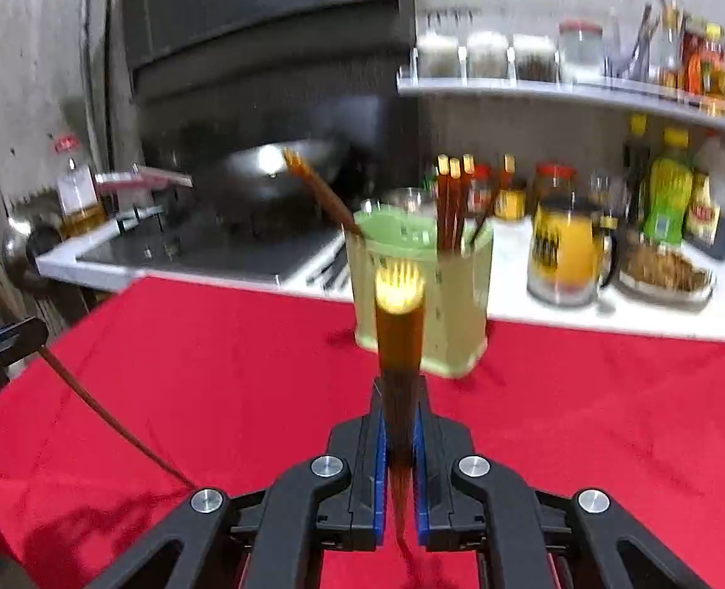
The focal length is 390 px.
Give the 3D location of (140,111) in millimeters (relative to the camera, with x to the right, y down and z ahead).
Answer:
(-750, -600, 1029)

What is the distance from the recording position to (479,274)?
0.35m

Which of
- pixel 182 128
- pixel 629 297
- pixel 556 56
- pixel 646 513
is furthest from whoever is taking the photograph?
pixel 182 128

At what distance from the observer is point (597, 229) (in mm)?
400

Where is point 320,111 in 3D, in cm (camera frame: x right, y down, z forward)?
(-10.6, -43.1, 84.1)

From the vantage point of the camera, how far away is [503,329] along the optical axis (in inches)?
17.13

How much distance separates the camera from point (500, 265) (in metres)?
0.59

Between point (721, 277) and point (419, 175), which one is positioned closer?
point (721, 277)

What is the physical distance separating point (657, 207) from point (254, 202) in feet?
2.61

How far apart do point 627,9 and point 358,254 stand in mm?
761

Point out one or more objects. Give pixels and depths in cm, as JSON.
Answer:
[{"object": "shelf", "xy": [582, 95], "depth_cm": 52.1}, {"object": "white counter", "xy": [645, 318], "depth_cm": 41.7}, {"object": "yellow mug", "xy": [569, 252], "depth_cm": 42.1}]

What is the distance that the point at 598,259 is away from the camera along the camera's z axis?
424 millimetres

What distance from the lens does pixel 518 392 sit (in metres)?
0.34

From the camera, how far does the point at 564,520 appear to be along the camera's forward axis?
0.06 metres

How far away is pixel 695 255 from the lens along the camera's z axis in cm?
56.4

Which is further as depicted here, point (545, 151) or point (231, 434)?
point (545, 151)

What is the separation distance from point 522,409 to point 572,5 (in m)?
0.77

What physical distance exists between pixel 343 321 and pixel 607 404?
0.32 meters
